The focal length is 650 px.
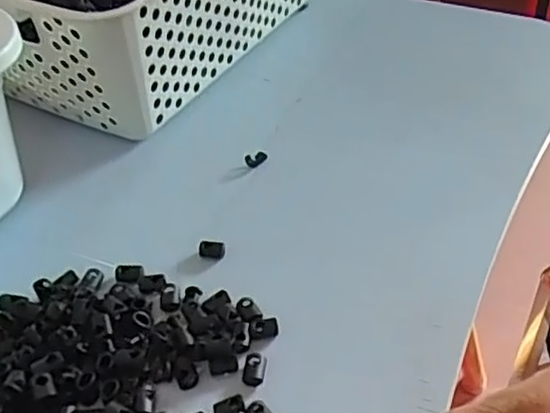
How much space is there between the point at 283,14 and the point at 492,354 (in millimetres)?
729

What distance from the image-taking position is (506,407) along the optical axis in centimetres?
21.8

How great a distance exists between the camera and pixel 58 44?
0.436 m

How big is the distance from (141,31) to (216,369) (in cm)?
22.1

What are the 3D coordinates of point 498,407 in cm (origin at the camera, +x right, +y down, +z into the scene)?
(7.6, 6.8, 21.9)

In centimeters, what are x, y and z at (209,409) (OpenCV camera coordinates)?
(-3.1, 9.8, 33.1)

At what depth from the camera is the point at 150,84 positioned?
1.510 ft

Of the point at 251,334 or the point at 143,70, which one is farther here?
the point at 143,70

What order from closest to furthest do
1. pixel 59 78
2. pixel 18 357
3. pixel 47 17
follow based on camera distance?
pixel 18 357
pixel 47 17
pixel 59 78

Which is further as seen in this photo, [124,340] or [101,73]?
[101,73]

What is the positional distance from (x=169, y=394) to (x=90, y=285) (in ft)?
0.299

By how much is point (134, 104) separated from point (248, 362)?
0.679 feet

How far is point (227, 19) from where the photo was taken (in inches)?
19.93

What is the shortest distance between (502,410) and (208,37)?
0.366 metres

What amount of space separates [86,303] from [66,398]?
52 mm

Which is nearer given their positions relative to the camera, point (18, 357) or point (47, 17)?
point (18, 357)

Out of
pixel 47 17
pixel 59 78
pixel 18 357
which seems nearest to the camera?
pixel 18 357

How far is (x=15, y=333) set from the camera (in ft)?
1.201

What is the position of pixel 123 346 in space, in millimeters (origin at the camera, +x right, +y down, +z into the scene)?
(-77, 71, 352)

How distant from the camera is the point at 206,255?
407mm

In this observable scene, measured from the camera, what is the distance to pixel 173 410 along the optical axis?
13.16 inches

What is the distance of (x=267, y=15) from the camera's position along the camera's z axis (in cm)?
55.5

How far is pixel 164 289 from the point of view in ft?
1.268
